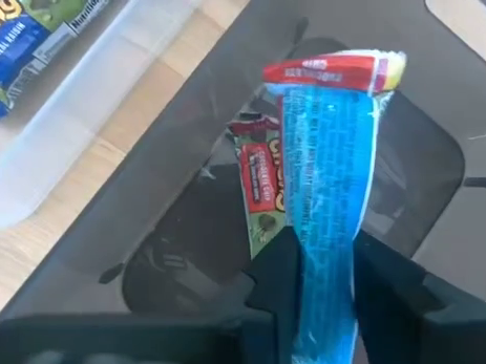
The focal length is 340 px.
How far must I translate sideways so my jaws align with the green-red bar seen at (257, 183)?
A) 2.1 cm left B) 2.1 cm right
A
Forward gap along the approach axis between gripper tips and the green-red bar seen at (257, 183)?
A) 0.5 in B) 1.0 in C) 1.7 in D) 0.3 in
C
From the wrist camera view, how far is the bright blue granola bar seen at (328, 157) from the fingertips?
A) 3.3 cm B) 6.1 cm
A
